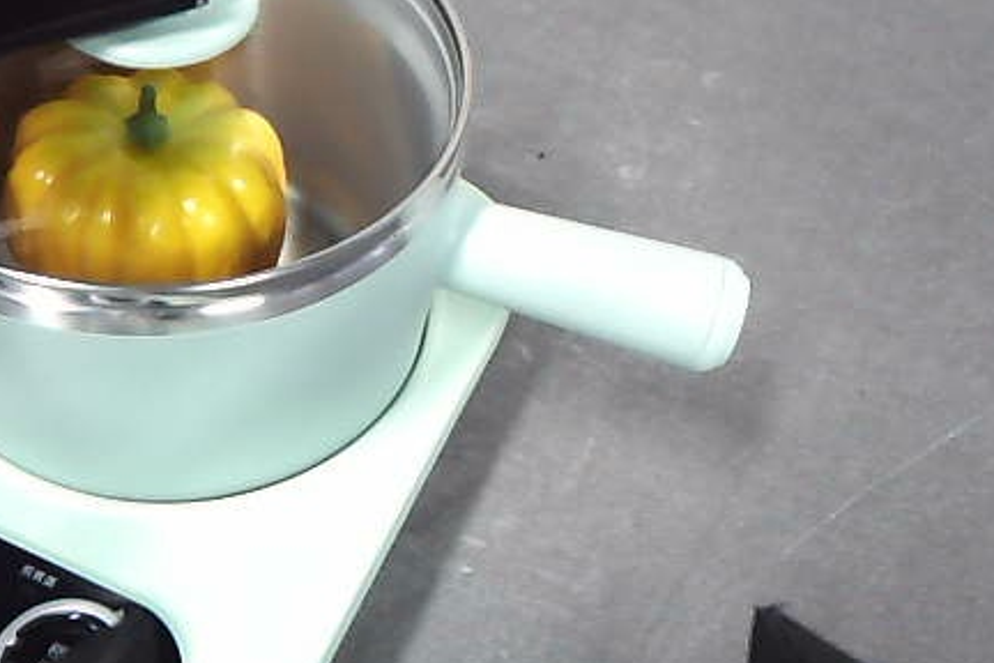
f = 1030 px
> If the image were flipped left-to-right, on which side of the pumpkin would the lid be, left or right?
Left
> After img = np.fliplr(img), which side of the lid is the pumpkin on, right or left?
Right
